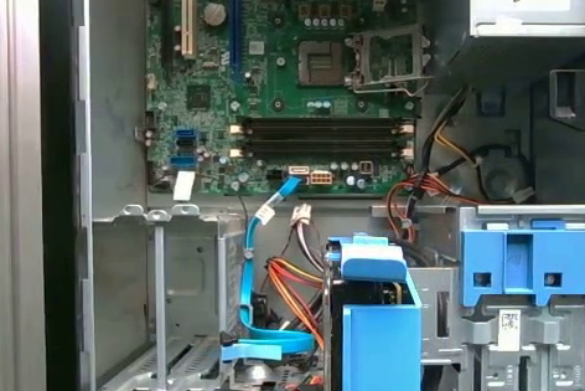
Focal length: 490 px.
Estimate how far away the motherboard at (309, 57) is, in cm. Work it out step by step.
Actual span: about 24.6 cm
Opposite edges: (148, 55), (425, 59)
Span in the image = sqrt((425 - 148)^2 + (59 - 55)^2) = 277 px
Distance from the camera = focal length * actual span / span in the image = 490 * 24.6 / 277 = 43.5 cm
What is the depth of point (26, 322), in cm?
46.5
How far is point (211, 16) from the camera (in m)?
0.432
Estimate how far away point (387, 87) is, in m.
0.433
